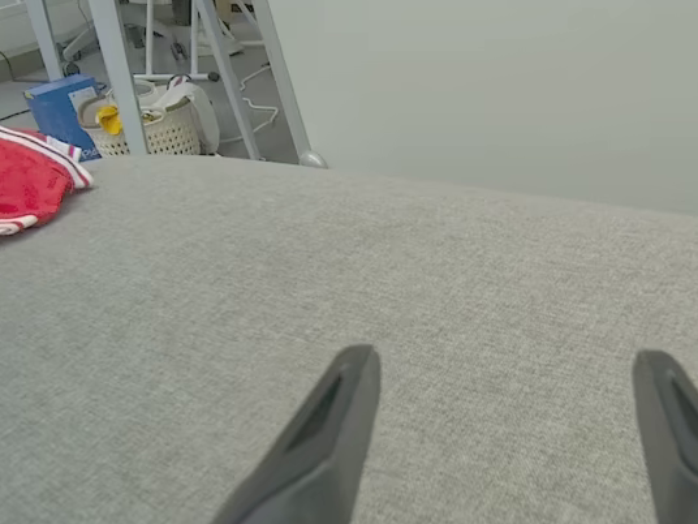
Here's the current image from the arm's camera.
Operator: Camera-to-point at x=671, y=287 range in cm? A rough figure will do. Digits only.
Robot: 21
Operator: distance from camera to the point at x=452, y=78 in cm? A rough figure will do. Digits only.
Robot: 56
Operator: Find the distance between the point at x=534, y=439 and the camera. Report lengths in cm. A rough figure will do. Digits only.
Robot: 16
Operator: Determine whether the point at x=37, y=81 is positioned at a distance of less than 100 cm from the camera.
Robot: No
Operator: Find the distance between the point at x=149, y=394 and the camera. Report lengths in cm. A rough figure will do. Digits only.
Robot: 23
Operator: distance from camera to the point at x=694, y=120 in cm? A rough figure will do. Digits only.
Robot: 43
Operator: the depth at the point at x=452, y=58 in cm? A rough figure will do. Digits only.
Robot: 55
